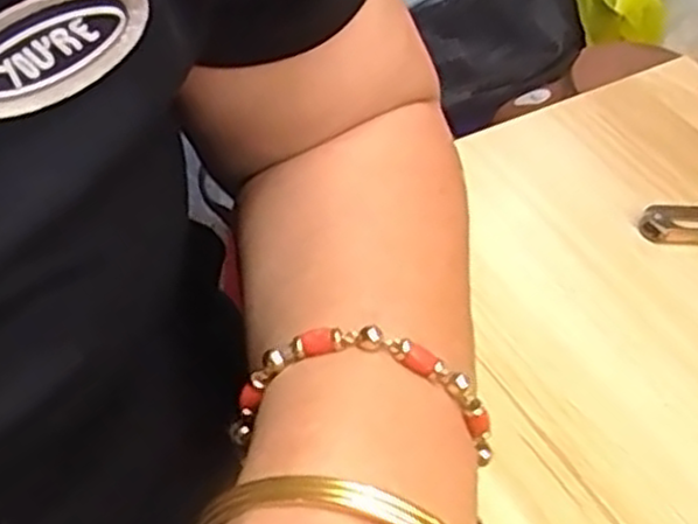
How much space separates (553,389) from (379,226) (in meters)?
0.133

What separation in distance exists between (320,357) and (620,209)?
0.244 metres

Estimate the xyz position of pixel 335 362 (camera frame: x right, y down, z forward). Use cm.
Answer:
(-0.3, 2.3, 20.1)

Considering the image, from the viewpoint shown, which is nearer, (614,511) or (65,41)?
(65,41)

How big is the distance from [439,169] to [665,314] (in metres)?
0.145

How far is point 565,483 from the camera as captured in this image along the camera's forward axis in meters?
0.307

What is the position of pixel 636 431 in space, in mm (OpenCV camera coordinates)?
(107, 63, 326)

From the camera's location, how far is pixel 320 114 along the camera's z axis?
10.04 inches

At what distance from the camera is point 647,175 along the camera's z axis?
41.8cm

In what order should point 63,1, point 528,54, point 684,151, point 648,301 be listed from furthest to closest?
point 528,54, point 684,151, point 648,301, point 63,1

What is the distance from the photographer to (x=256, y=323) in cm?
24.2

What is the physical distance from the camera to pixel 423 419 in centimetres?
20.4

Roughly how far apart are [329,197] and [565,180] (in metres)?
0.204

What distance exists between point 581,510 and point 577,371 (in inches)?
2.33

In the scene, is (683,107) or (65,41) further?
(683,107)

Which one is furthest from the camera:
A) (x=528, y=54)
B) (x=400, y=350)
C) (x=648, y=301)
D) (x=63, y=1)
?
(x=528, y=54)

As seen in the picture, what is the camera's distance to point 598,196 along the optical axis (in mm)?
408

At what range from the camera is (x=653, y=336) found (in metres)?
0.357

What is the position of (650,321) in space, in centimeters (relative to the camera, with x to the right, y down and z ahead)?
(12.4, 2.4, 36.2)

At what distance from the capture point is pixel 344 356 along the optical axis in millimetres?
201

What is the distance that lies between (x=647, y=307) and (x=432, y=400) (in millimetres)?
194

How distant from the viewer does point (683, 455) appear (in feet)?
1.046

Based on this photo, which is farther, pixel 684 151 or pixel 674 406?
pixel 684 151
